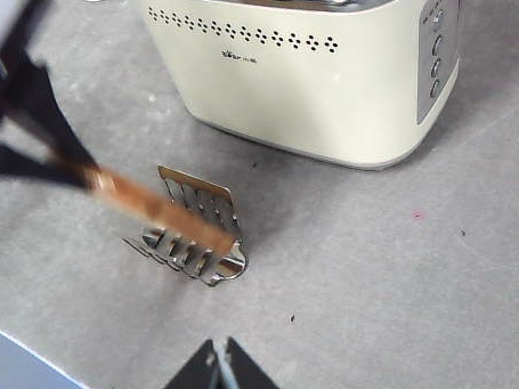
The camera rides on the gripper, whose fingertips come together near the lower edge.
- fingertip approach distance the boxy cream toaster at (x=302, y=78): 12 in
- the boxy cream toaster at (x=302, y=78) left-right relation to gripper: right
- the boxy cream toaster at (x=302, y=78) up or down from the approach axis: up
